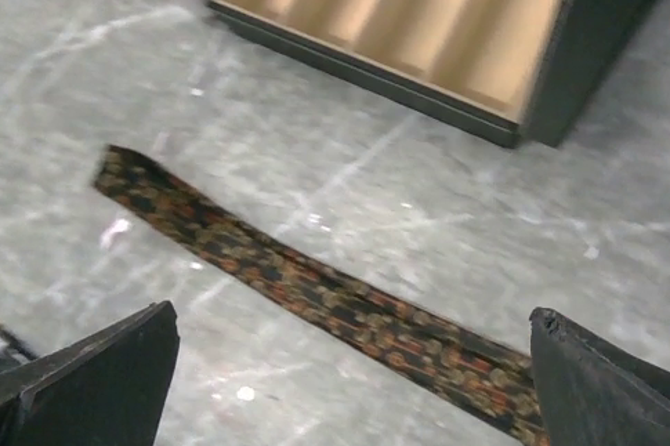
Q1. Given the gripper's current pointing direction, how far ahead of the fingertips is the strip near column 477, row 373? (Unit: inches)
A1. 4.2 inches

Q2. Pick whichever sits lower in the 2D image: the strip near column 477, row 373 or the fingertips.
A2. the strip near column 477, row 373

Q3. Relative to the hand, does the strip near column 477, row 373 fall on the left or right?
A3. right

